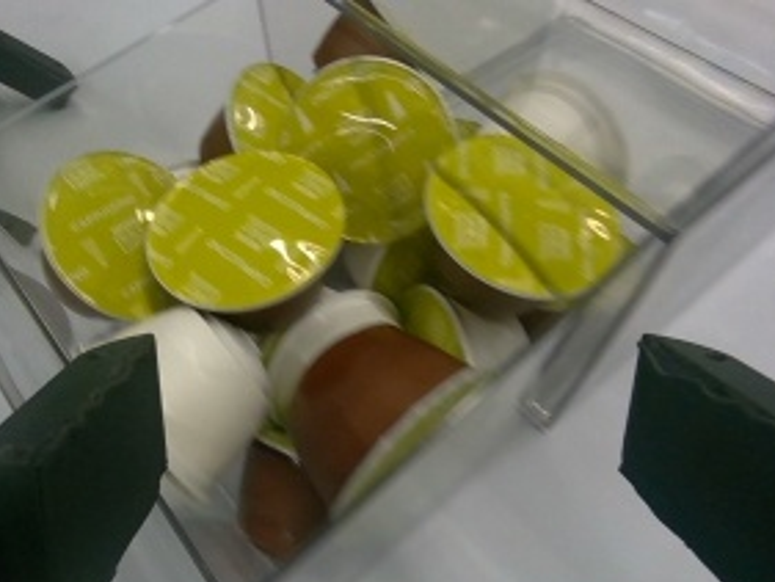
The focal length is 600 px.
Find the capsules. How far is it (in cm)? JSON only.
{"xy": [249, 230], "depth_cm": 15.6}
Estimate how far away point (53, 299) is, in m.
0.155
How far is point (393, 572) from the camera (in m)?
0.193
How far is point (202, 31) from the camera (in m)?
0.183
